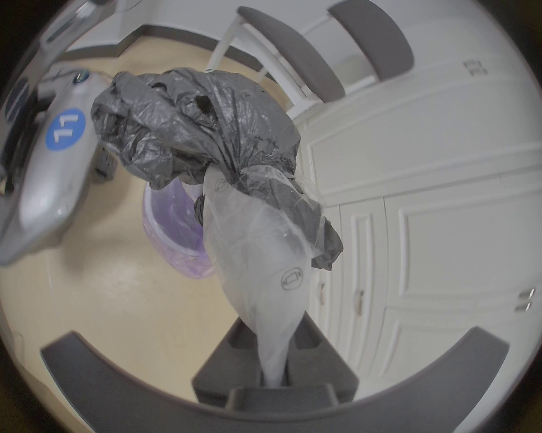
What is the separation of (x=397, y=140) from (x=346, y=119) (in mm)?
253

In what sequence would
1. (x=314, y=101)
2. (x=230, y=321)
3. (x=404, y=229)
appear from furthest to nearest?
(x=230, y=321), (x=404, y=229), (x=314, y=101)

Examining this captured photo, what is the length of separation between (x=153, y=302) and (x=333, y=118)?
103.3cm

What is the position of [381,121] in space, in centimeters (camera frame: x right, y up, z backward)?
(42.9, 37.3, -42.1)

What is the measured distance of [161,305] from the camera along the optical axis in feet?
1.17

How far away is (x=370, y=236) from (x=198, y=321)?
27.47 inches

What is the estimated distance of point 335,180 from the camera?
1.975 feet

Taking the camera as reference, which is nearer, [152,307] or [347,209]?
[152,307]

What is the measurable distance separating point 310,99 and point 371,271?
1.943ft

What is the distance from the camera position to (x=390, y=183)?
424mm

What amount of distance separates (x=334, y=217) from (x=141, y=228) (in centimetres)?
71.7

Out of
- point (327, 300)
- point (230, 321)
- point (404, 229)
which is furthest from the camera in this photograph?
point (327, 300)

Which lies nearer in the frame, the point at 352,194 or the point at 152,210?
the point at 152,210

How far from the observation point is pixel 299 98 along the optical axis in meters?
0.32

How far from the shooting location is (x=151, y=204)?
0.21 meters

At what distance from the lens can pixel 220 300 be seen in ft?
1.60

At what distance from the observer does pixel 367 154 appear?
1.583 ft

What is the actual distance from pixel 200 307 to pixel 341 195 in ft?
2.30

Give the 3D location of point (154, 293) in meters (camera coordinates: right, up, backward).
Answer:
(-0.370, -0.242, -0.351)

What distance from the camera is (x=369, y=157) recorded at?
480 mm

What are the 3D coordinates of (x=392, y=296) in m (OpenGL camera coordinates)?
(0.432, -0.282, -0.388)

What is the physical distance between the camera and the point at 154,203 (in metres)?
0.23

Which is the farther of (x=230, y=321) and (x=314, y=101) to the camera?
(x=230, y=321)
